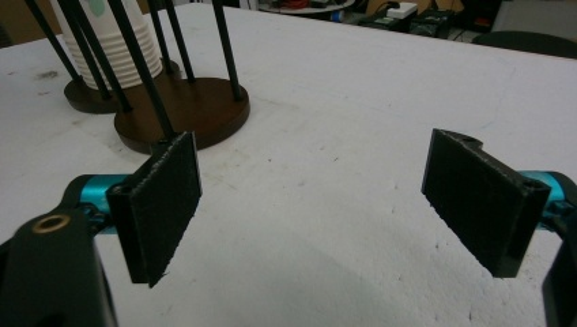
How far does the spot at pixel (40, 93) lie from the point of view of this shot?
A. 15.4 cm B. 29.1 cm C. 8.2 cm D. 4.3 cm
B
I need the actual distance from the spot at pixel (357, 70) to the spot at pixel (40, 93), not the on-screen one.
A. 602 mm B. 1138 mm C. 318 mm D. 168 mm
C
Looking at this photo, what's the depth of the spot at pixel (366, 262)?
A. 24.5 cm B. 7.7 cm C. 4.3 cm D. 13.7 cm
D
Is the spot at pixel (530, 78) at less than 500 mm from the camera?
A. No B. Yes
B
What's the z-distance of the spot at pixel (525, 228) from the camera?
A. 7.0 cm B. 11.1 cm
A
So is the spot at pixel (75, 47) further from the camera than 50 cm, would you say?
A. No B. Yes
A
